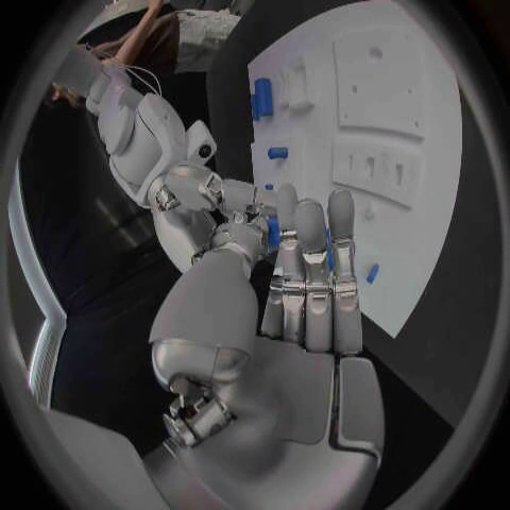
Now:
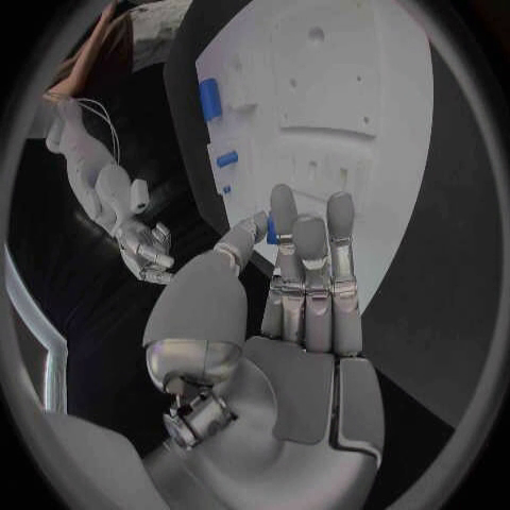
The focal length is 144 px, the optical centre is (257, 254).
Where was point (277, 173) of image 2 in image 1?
[331, 169]
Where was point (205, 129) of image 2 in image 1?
[250, 128]
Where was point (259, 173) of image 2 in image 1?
[310, 170]
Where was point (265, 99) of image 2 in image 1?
[324, 100]
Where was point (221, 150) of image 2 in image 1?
[269, 146]
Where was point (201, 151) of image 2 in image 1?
[240, 152]
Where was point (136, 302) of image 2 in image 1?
[145, 298]
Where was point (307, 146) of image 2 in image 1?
[365, 143]
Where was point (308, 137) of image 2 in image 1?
[365, 137]
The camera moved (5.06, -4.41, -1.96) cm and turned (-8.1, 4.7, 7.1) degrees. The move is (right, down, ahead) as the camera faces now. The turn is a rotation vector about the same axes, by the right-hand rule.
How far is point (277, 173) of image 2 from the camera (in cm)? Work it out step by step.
Match in image 1: (331, 169)
Lens distortion: too large to triangulate
Depth by eye ≈ 19.1 cm
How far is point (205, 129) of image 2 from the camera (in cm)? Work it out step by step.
Match in image 1: (250, 128)
Lens distortion: too large to triangulate
Depth by eye ≈ 28.8 cm
